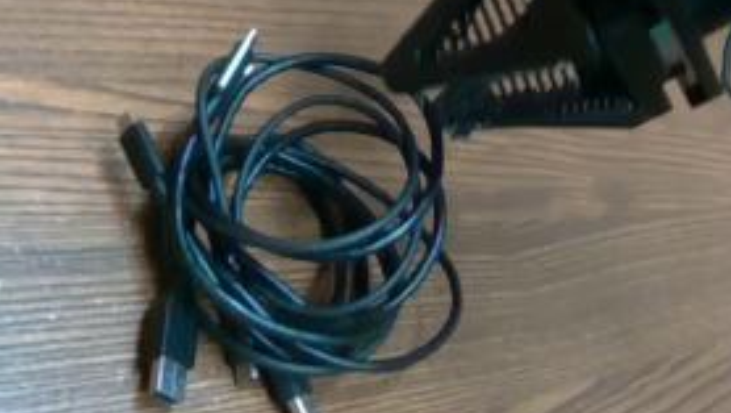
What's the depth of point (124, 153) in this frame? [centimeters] About 32.8 centimeters.
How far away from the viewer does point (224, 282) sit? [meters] Around 0.299 meters.
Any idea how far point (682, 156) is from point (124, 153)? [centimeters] approx 43.5 centimeters
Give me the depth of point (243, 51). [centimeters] That's 33.9 centimeters.
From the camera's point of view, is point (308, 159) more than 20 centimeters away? Yep
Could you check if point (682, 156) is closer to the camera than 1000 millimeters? Yep
